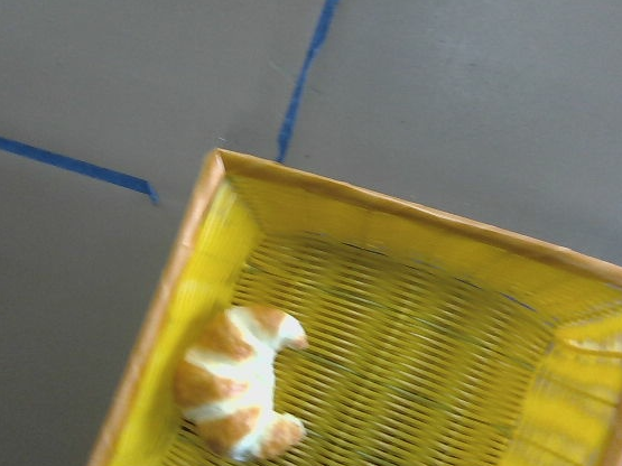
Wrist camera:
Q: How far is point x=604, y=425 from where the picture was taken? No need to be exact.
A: Somewhere near 30 centimeters.
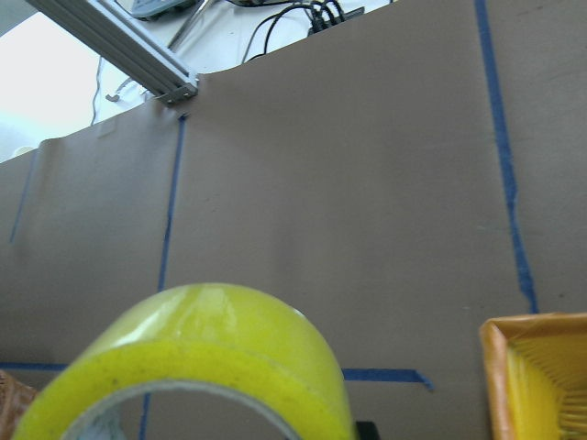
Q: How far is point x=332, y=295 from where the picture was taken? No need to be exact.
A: Somewhere near 40 centimeters.
